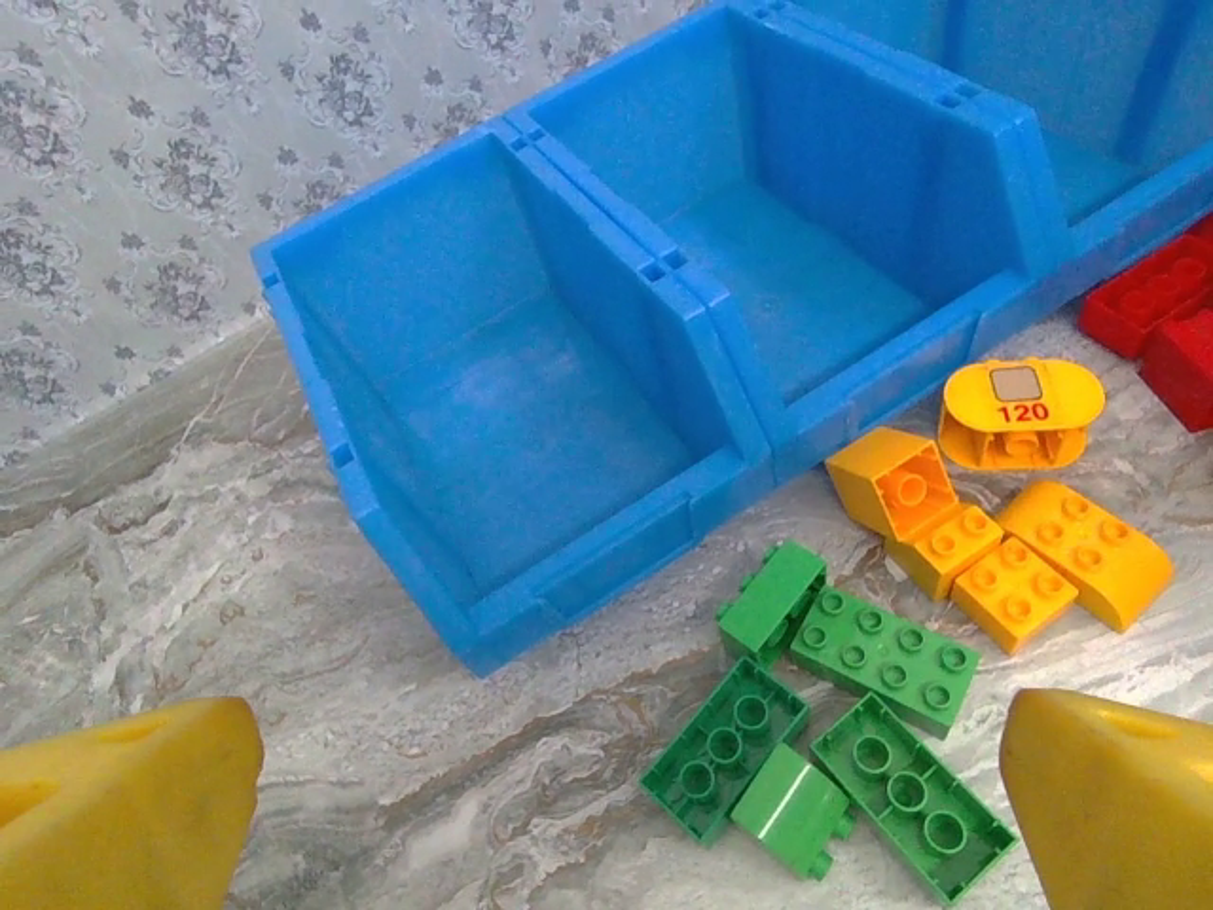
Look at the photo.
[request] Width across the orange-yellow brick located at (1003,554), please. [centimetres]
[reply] 3.5 centimetres
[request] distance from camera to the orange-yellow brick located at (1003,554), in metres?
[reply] 0.292 metres
